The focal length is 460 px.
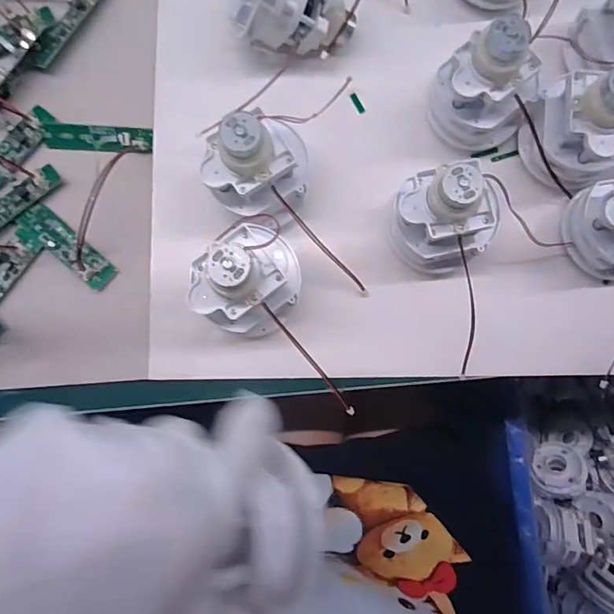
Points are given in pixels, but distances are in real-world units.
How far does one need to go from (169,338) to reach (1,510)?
0.210 meters

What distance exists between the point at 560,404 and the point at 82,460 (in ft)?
2.225

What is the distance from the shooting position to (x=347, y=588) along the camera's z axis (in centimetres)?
26.1

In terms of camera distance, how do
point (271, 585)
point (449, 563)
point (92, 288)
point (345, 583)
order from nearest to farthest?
point (271, 585) < point (345, 583) < point (449, 563) < point (92, 288)

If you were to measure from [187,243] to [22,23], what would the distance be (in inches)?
8.21

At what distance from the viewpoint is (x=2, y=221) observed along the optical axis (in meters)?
0.344

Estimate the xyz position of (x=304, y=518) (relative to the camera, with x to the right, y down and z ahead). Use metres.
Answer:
(0.000, 0.085, 0.182)

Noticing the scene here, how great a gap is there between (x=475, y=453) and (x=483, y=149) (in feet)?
1.088

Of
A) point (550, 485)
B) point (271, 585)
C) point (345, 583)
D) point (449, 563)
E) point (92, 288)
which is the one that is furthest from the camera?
point (550, 485)

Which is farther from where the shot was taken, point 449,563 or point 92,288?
point 92,288

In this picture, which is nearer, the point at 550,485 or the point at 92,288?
the point at 92,288

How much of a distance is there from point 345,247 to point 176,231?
123mm

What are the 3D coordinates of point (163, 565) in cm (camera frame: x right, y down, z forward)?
(-3.9, 7.2, 12.9)

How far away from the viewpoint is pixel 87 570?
12.0 cm

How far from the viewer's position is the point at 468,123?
30.9cm

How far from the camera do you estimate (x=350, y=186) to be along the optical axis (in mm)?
348

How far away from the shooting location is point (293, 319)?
0.323m

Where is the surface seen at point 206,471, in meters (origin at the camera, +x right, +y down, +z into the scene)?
(-0.031, 0.053, 0.148)

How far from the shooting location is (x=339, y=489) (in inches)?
14.84

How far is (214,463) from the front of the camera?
6.01 inches

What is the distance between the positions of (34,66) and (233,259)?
0.245 meters

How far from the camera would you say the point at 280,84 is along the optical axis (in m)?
0.331

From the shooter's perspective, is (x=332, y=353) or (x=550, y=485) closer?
(x=332, y=353)
